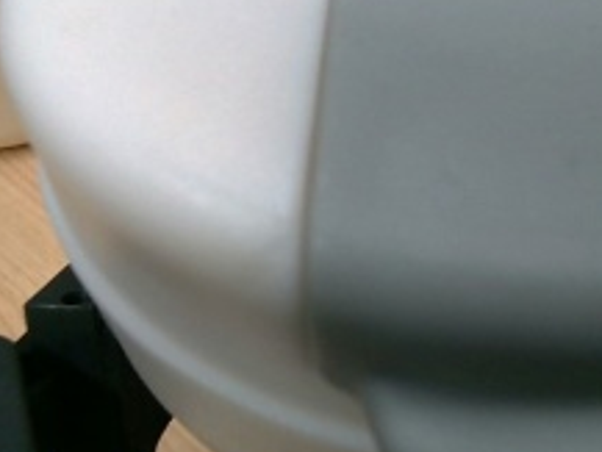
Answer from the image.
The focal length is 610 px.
[INFO] the spot at (173, 428) camera depth: 7 in
[INFO] the spot at (18, 411) → the spot at (173, 428) length: 4 in
[INFO] greater camera distance (the spot at (15, 212), the spot at (18, 411)): The spot at (15, 212)
[INFO] the spot at (26, 201) z distance from camera: 9 in
